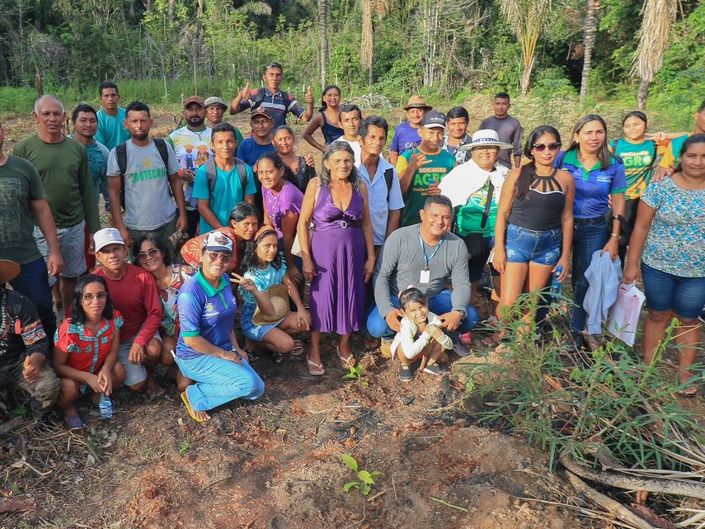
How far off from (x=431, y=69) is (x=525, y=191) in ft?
65.5

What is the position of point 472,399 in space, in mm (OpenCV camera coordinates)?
(752, 873, 4105)

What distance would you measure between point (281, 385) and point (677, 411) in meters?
2.38

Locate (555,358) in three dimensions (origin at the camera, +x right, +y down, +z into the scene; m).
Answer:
(1.09, 0.52, 3.57)

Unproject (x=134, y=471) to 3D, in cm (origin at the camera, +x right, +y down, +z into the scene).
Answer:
(-125, 119, 334)

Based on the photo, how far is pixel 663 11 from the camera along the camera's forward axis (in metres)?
11.6

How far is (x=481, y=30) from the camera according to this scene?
22.6 m

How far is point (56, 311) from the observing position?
15.2 ft

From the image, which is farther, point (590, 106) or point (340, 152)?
point (590, 106)

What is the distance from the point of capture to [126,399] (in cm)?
402

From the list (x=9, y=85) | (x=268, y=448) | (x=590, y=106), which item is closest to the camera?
(x=268, y=448)

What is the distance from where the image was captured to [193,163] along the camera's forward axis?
5039 mm

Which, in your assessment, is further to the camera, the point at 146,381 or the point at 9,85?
the point at 9,85

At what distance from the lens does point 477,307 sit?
17.2 feet

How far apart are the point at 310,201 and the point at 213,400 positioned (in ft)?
5.09

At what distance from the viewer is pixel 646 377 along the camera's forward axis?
324 centimetres

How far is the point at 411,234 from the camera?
441 cm

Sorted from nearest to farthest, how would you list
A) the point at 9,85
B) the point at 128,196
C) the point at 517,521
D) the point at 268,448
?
the point at 517,521, the point at 268,448, the point at 128,196, the point at 9,85

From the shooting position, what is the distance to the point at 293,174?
5.07m

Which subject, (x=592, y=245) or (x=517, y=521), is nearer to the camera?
(x=517, y=521)

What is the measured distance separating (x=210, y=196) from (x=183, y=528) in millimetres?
2613

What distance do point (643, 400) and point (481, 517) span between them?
979mm

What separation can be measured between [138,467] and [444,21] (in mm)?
21844
